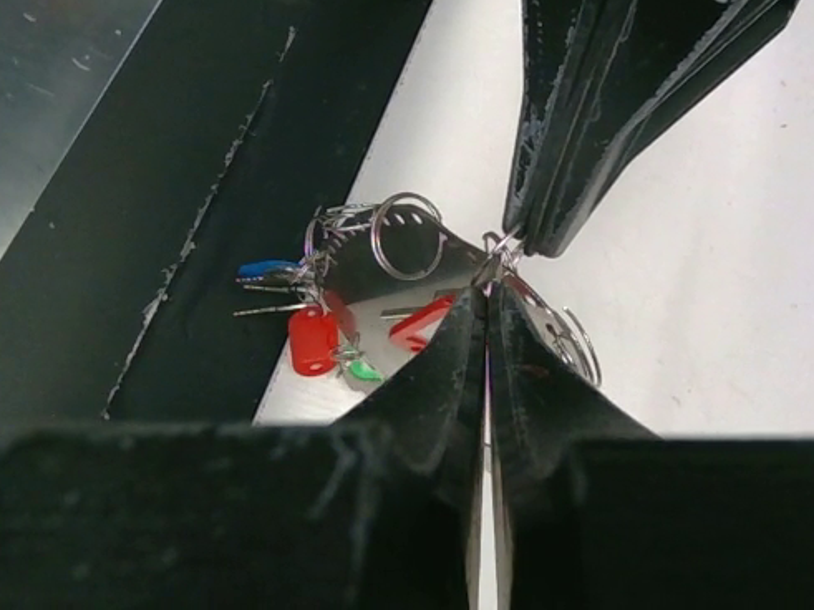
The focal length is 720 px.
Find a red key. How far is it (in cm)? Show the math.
Location: (314, 337)
Edge pixels: (314, 305), (314, 375)
Size in pixels = 375 - 305 = 70 px
Actual size ≈ 3.5 cm
Depth = focal length * actual size / size in pixels = 720 * 3.5 / 70 = 36.0 cm
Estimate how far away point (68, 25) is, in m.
0.35
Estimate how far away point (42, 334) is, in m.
0.32
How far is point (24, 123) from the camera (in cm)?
33.6
